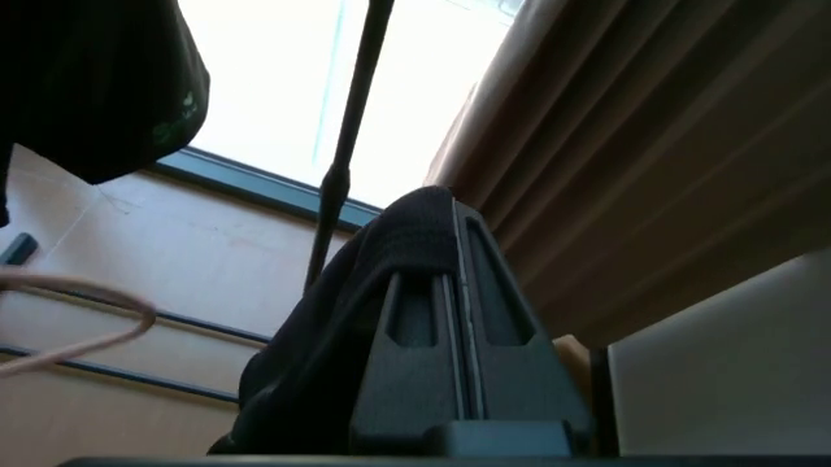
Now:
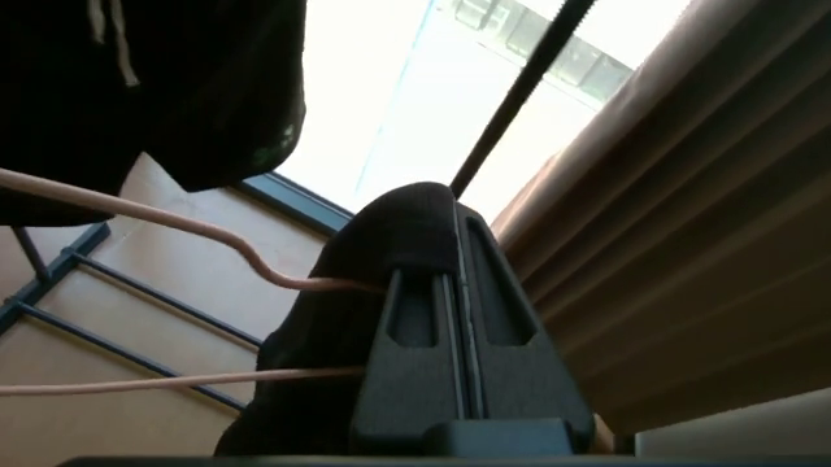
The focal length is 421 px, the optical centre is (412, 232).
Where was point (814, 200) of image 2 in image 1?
[734, 85]
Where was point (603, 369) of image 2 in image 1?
[566, 291]
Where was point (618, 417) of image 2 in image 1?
[589, 333]
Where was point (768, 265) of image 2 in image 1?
[701, 160]
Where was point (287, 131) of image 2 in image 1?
[187, 100]
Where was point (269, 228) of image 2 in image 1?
[214, 212]
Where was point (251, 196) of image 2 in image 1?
[188, 182]
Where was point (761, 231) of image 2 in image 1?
[689, 127]
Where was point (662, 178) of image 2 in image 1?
[584, 87]
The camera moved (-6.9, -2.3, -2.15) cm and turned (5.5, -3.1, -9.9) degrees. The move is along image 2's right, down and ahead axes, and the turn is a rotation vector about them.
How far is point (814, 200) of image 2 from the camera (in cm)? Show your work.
In image 1: (734, 85)
Lens distortion: too large to triangulate
Estimated depth ≈ 61.3 cm
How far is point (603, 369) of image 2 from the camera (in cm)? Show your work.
In image 1: (566, 291)
Lens distortion: small
Corrected for the turn = (566, 291) rotated by (-5.5, 3.1, 9.9) degrees = (579, 363)
Shift in x = 579 − 603 = -24 px
Pixels from centre = 579 − 412 = 167 px
Depth = (focal length × move right − pixels from centre × move ahead) ÷ shift = (421 × (-6.9) − 167 × (-2.15)) ÷ (-24) = (-2904.9 − (-359.05)) ÷ (-24) = -2545.85 ÷ (-24) = 106.1 cm
